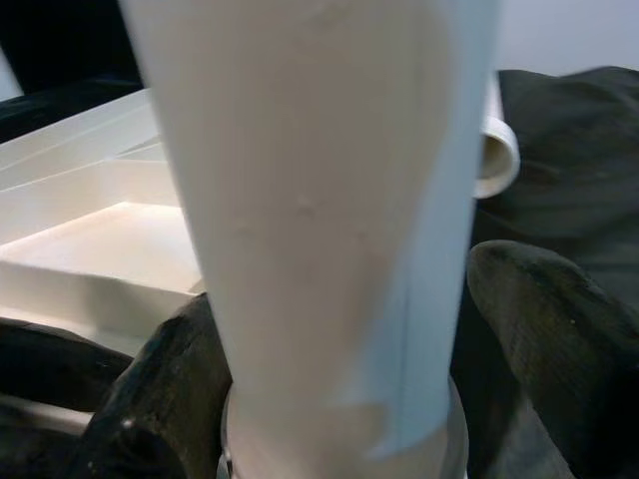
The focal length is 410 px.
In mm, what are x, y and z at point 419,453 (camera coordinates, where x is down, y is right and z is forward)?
(38, 17, 69)

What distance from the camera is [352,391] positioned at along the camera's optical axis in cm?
6.3

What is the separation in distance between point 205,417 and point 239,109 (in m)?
0.05

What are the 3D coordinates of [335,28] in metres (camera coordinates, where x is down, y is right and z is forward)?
(-0.027, 0.002, 0.053)

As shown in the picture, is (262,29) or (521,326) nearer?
(262,29)

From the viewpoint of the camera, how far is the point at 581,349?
64mm

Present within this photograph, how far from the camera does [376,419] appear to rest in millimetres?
65

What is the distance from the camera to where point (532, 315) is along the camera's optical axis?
0.238 ft

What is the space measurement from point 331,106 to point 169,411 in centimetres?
5.1

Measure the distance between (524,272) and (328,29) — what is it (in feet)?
0.19

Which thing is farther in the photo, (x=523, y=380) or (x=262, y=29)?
(x=523, y=380)

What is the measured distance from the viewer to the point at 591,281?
0.07 meters

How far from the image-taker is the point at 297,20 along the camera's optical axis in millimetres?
52

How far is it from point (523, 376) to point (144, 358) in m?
0.07

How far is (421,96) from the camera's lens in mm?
60

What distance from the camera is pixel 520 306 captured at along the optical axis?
75 millimetres

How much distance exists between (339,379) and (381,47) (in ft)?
0.16

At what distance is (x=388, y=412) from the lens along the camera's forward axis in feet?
0.21

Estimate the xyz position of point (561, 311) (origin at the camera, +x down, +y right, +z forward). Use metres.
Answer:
(0.013, 0.041, 0.068)

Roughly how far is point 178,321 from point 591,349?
68 mm
